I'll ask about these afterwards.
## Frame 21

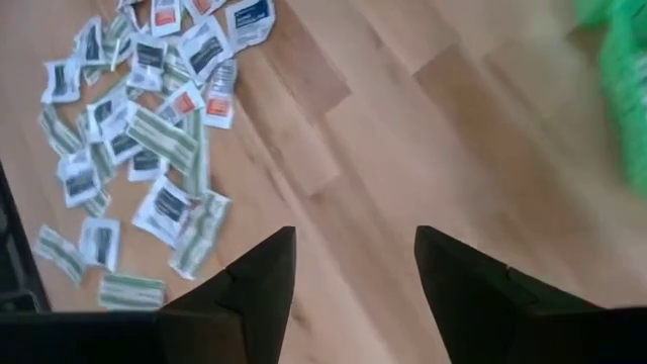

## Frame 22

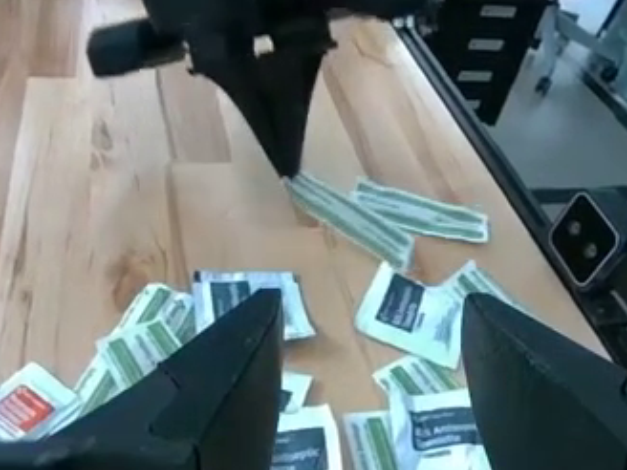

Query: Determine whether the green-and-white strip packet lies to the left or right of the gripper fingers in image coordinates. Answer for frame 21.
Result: left
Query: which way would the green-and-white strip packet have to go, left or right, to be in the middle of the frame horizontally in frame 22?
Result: left
